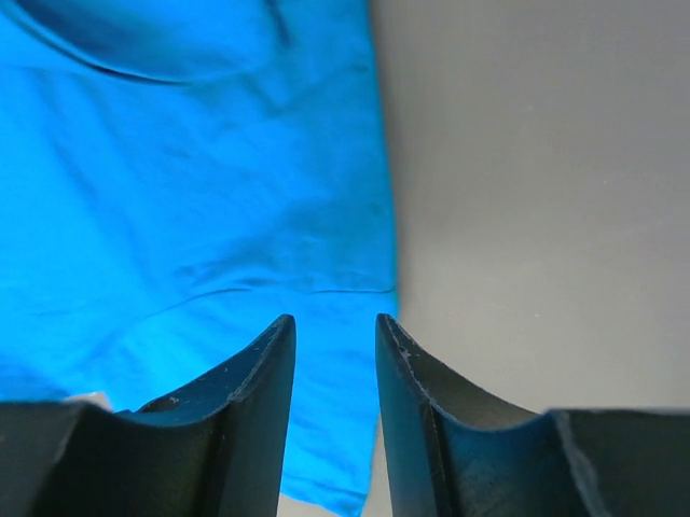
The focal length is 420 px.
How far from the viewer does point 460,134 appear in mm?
145

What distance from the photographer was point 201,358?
22.6 centimetres

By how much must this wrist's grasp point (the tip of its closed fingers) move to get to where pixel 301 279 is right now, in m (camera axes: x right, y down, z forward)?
(-0.016, -0.012, 0.038)

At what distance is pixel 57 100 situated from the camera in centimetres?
16.5

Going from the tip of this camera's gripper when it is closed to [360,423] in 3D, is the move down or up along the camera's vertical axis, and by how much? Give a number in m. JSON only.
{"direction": "down", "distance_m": 0.068}

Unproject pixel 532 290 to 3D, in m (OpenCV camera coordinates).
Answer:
(0.076, 0.012, 0.172)

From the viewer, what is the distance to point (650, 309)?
6.52 inches

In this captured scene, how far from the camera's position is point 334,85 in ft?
0.473

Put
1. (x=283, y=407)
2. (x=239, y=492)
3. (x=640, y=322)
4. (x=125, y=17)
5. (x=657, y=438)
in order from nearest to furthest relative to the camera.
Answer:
(x=657, y=438)
(x=239, y=492)
(x=283, y=407)
(x=125, y=17)
(x=640, y=322)

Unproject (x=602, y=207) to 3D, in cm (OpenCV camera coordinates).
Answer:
(9.1, -1.9, 14.9)

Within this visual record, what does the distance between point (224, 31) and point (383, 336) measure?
0.113 metres

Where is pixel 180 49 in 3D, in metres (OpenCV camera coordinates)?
(-0.058, -0.075, 0.147)

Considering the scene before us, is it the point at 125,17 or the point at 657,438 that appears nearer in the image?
the point at 657,438

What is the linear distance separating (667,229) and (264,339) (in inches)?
5.69

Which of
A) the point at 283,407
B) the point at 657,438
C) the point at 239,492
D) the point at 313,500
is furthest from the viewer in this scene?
the point at 313,500

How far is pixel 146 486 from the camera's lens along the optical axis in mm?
41

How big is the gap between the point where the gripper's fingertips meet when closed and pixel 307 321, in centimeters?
5.2

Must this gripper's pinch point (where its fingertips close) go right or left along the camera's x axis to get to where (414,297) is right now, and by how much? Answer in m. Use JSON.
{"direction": "right", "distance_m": 0.034}

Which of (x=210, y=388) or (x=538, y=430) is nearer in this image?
(x=538, y=430)

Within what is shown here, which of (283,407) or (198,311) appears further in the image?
(198,311)

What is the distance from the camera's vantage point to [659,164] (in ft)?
0.453

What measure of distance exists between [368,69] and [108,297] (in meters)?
0.174

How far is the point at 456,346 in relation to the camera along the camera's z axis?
0.637 feet

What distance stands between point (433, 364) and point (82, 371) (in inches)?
9.80

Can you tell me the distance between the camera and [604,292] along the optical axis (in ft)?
0.544

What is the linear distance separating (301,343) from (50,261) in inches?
5.36

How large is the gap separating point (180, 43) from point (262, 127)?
3.9 centimetres
